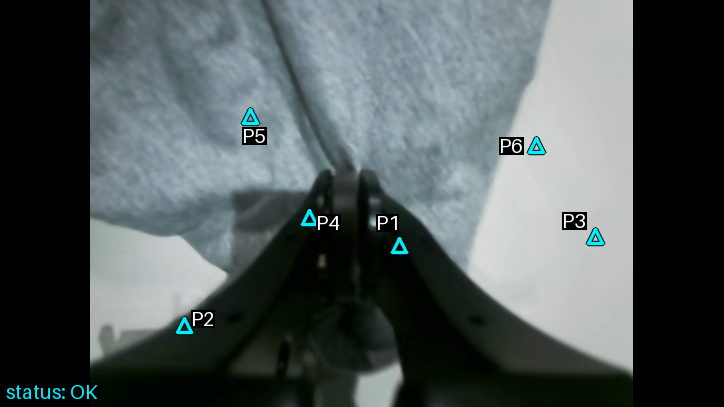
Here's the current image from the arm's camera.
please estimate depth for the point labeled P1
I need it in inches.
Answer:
3.3 in
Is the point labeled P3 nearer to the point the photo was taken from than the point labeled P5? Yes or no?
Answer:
no
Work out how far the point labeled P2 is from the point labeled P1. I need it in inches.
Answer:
2.0 in
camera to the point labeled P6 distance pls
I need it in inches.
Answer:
6.6 in
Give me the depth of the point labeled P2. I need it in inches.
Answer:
2.1 in
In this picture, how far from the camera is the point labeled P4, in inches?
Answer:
3.6 in
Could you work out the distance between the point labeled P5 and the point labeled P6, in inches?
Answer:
5.7 in
